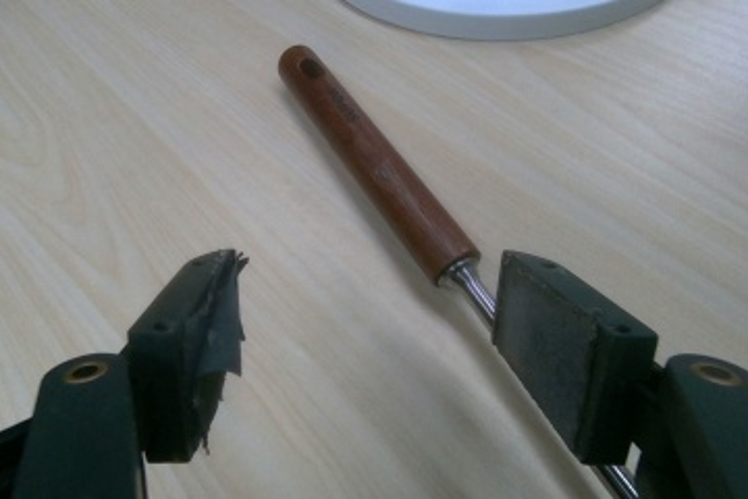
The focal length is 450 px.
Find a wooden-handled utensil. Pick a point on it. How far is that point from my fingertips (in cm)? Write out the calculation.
Where the fingertips would meet: at (361, 275), depth ≈ 11.2 cm
Wooden-handled utensil: at (375, 161), depth ≈ 15.5 cm
Ahead = object depth − fingertip depth = 15.5 − 11.2 = 4.3 cm
Right of the fingertips ≈ 0.8 cm
Down from the fingertips ≈ -3.7 cm
Total distance = √(ahead² + right² + down²) = √(4.3² + 0.8² + (-3.7)²) = 5.7 cm
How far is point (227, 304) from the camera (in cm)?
9.1
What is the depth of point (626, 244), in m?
0.150
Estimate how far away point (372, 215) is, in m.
0.167
